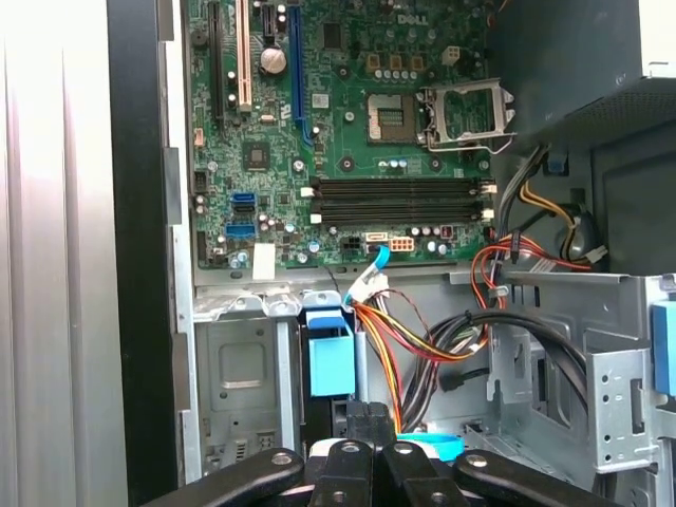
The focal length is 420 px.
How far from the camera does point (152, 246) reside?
0.162 meters

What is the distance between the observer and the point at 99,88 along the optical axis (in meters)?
0.322

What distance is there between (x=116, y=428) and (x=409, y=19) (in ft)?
1.325

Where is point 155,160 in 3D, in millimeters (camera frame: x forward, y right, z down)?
(163, -71, -39)

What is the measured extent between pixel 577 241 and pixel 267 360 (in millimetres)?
292

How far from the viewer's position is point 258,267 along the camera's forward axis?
0.264 m

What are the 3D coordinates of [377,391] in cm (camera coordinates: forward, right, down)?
(35.2, 3.3, 11.2)

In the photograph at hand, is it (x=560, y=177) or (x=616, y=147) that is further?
(x=560, y=177)

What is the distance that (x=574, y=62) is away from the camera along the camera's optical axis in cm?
26.6

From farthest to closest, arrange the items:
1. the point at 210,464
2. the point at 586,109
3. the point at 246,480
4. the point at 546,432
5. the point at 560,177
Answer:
the point at 560,177, the point at 210,464, the point at 546,432, the point at 586,109, the point at 246,480

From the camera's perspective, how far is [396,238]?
33.3cm

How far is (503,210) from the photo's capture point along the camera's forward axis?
1.145 ft

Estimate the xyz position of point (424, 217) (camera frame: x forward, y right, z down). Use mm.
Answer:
(339, 70, -34)

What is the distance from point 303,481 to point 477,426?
0.306 m

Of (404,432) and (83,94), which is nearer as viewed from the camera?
(404,432)

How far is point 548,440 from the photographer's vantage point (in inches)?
11.59

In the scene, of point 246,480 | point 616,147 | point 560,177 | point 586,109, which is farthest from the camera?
point 560,177

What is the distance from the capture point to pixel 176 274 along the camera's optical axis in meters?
0.169

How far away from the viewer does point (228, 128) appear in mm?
319

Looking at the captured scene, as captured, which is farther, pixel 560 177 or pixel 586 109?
pixel 560 177

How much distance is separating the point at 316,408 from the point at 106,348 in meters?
0.215

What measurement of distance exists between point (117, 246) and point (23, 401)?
24.3cm

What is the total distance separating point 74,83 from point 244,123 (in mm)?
135
